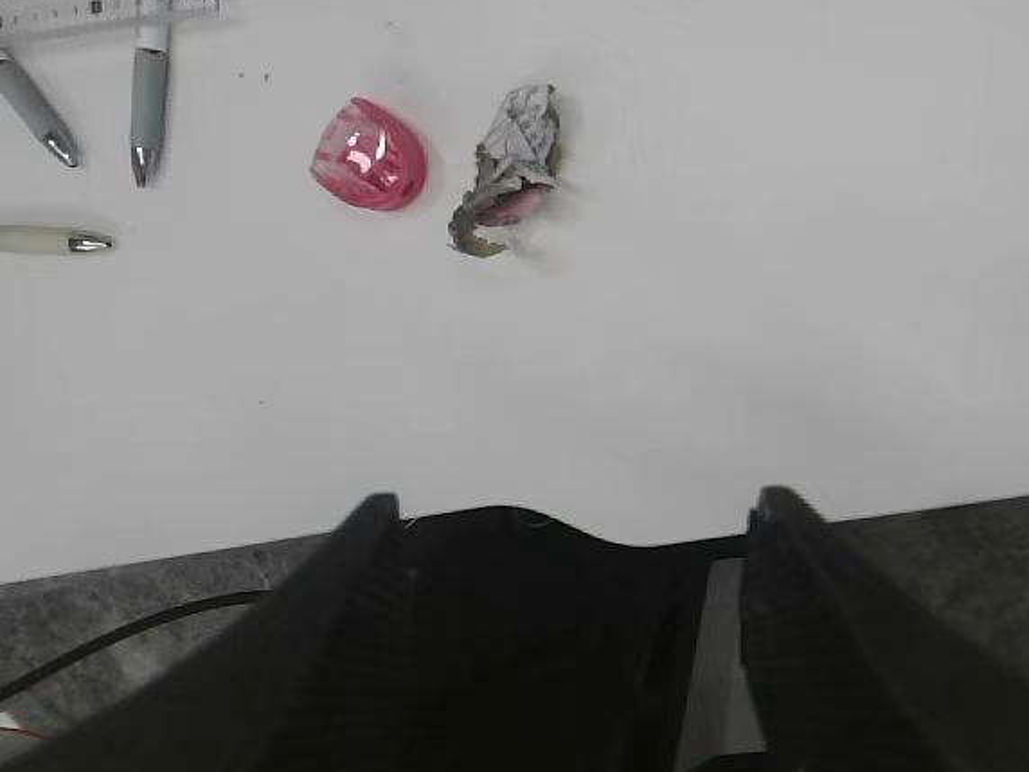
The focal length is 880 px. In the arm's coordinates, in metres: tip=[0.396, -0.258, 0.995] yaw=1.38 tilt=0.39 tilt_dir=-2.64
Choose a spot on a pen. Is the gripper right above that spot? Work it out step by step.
Pen: at (18, 87)
Spot straight below the gripper: (708, 328)
Error right in the image ~ -0.293 m
Error up in the image ~ 0.096 m
Image right, in the arm's axes = (cos(yaw), sin(yaw)) = (cos(1.38), sin(1.38)) = (0.190, 0.982)
Image up, in the arm's axes = (-sin(yaw), cos(yaw)) = (-0.982, 0.190)
Move = error right * image right + error up * image up = -0.293 * (0.190, 0.982) + 0.096 * (-0.982, 0.190) = (-0.150, -0.269) m
Goal = tip + move = (0.396, -0.258) + (-0.150, -0.269) = (0.246, -0.527) m
Length of the move = sqrt((-0.150)**2 + (-0.269)**2) = 0.308 m
Lined up (within 0.02 m)? 0.308 >= 0.02, so no
